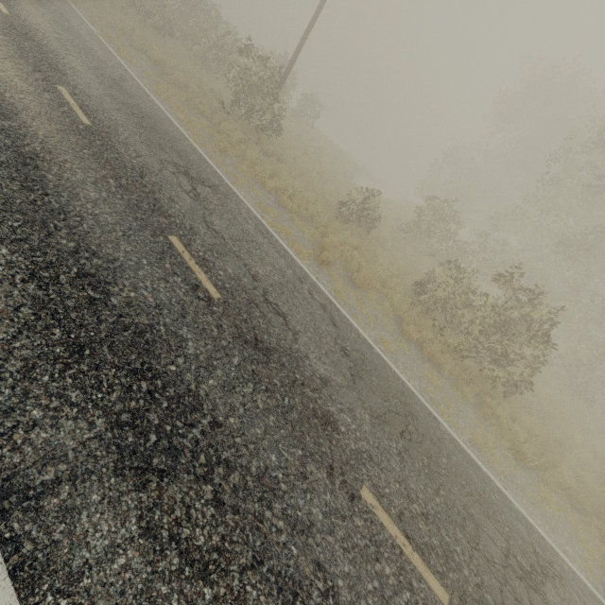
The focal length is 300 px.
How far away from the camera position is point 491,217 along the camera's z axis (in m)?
20.1

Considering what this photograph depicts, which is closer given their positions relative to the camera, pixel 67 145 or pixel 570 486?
pixel 67 145

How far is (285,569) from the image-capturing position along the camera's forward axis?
3.44 m

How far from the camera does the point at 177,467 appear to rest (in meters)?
3.55

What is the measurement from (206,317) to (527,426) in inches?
430

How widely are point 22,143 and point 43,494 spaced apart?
6336 millimetres

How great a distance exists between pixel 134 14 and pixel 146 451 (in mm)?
27245

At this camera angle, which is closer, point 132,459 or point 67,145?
point 132,459

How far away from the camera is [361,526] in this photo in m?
4.28

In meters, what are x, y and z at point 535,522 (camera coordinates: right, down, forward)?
(5.39, 5.08, 6.99)

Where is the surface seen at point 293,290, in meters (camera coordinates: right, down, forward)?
(-0.23, -0.30, 7.59)

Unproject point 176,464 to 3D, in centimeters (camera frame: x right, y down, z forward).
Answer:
(-149, 191, 356)

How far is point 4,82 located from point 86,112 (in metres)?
1.50

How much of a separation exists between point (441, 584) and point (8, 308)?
692 centimetres

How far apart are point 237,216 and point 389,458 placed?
703cm

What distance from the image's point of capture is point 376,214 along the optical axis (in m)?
14.3

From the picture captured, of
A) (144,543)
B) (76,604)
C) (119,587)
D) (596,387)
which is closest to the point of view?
(76,604)

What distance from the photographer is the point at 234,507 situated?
11.8 feet

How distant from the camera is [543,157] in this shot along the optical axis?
23703mm

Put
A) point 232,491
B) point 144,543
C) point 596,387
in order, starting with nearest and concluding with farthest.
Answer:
1. point 144,543
2. point 232,491
3. point 596,387

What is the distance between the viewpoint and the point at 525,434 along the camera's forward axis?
29.9 ft

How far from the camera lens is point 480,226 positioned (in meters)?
29.2

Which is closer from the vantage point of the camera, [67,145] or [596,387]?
[67,145]
